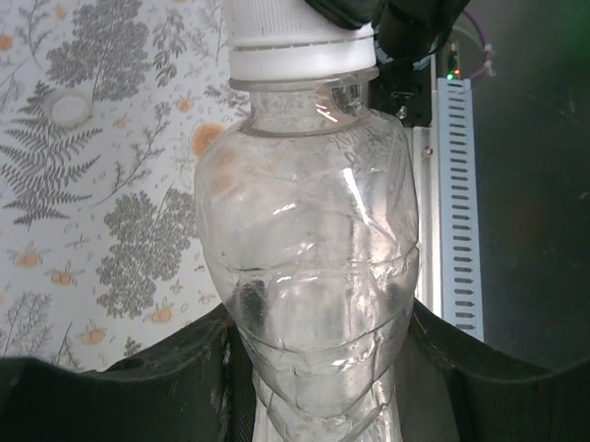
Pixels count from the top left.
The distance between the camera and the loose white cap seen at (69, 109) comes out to 404 mm.
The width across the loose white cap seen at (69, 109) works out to 48 mm.
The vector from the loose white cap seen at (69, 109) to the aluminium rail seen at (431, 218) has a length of 387 mm.
